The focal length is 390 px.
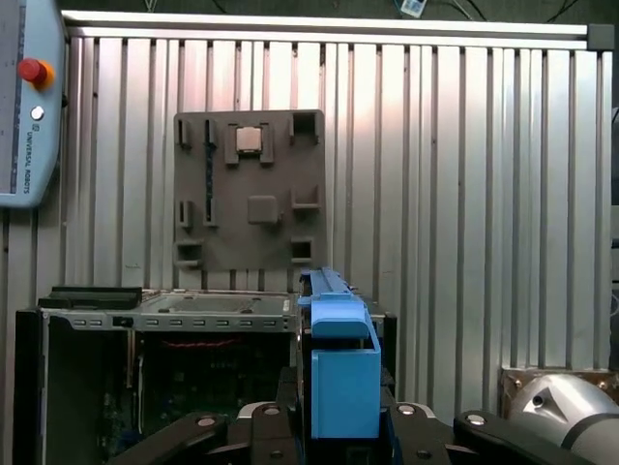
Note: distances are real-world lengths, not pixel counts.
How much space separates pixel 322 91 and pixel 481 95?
22.8 cm

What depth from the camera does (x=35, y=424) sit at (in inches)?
14.10

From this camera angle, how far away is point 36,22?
495 mm

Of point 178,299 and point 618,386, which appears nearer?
point 178,299

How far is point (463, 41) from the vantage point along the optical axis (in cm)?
54.6

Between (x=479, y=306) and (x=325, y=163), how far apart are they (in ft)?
0.975

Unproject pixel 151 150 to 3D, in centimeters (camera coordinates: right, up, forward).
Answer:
(-21.9, 12.1, 53.7)

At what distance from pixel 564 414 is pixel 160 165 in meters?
0.615

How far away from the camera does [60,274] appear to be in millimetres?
531

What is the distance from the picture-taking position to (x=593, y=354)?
54.4cm

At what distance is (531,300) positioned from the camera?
0.543 meters

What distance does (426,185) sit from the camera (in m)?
0.543

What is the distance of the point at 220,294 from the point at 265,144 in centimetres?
21.0

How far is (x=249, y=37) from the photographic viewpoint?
54.1cm

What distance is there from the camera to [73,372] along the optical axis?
1.441 ft

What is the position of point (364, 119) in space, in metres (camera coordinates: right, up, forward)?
(0.081, 0.166, 0.543)

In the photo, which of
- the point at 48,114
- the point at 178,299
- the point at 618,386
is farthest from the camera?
the point at 618,386

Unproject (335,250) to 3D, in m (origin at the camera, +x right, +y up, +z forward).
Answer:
(0.039, -0.019, 0.539)

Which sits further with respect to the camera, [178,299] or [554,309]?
[554,309]

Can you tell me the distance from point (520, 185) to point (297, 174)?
320mm

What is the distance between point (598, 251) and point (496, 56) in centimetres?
31.6

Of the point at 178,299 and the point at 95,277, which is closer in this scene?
the point at 178,299

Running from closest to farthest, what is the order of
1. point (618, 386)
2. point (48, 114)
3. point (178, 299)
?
point (178, 299) < point (48, 114) < point (618, 386)
